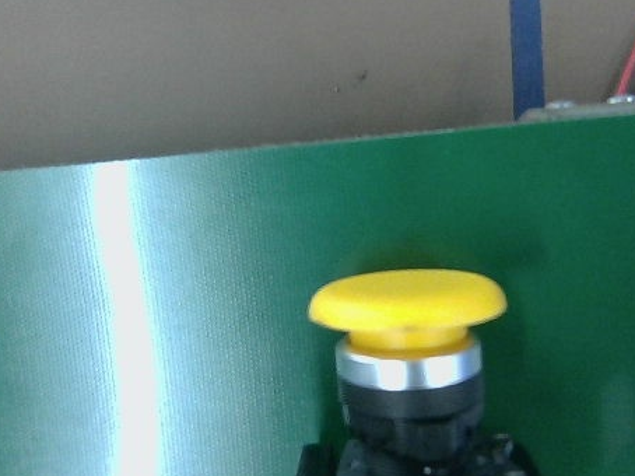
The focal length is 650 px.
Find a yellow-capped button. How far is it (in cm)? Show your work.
Position in the image: (392, 311)
Opposite edges: (309, 316), (505, 307)
Apparent size = sqrt((505 - 309)^2 + (316 - 307)^2) = 196 px
Real size: about 4.3 cm
Distance from the camera = focal length * real size / apparent size = 650 * 4.3 / 196 = 14.3 cm
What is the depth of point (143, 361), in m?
0.161
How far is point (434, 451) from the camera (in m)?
0.131
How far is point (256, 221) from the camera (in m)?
0.157
